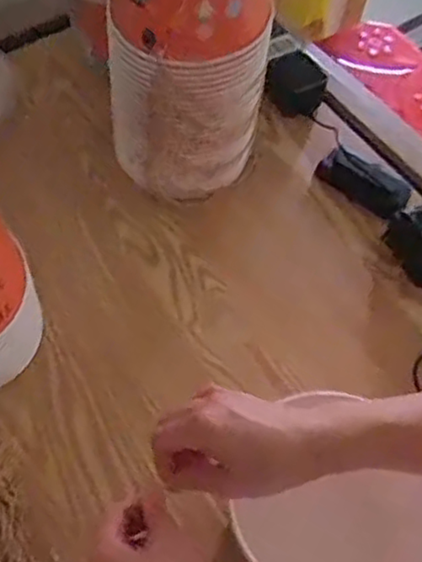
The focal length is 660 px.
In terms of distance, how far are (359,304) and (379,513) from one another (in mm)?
225

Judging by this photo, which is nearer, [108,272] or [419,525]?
[419,525]

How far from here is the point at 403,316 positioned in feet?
2.381

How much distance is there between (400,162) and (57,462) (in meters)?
0.537

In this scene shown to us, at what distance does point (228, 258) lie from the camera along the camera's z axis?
2.453 ft

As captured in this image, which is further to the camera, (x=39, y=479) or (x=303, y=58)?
(x=303, y=58)

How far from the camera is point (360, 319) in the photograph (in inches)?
28.64

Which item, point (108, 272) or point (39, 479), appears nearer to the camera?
point (39, 479)

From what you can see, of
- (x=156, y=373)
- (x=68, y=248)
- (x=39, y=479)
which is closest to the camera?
(x=39, y=479)

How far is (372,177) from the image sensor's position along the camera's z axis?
2.593 feet

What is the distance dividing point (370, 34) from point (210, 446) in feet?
3.181

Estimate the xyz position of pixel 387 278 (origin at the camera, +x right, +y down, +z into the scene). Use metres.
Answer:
(0.194, -0.004, 0.760)

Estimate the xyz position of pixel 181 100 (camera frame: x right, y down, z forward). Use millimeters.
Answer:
(-30, -179, 653)

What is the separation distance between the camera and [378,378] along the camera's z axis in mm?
685

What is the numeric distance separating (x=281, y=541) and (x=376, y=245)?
13.81 inches

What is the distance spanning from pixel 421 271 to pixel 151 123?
0.334 metres

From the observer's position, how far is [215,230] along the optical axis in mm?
771

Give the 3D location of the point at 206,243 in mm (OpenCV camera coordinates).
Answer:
(-6, -43, 758)

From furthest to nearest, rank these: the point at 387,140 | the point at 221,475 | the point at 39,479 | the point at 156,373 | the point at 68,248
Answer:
the point at 387,140 → the point at 68,248 → the point at 156,373 → the point at 39,479 → the point at 221,475

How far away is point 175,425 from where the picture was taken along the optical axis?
447 millimetres

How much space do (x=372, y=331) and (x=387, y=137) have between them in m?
0.283

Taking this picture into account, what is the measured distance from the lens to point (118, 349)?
0.688 m

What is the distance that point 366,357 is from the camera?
0.700 metres
